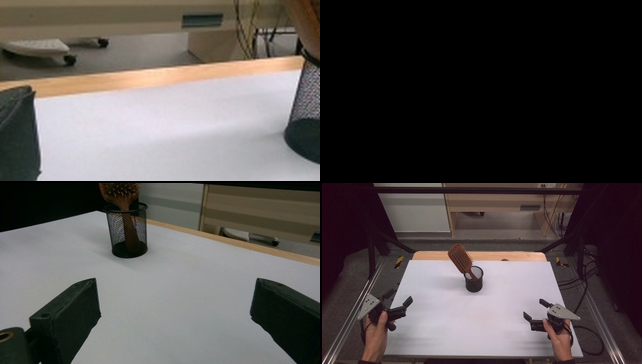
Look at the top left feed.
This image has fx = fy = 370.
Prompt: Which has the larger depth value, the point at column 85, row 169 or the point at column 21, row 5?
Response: point at column 21, row 5

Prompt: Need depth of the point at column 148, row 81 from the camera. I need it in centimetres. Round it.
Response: 53

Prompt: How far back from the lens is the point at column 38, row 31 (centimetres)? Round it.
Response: 144

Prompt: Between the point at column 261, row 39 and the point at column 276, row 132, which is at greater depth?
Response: point at column 261, row 39

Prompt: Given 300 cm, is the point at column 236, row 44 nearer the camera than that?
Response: Yes.

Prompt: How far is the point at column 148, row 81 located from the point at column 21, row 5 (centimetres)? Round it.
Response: 102

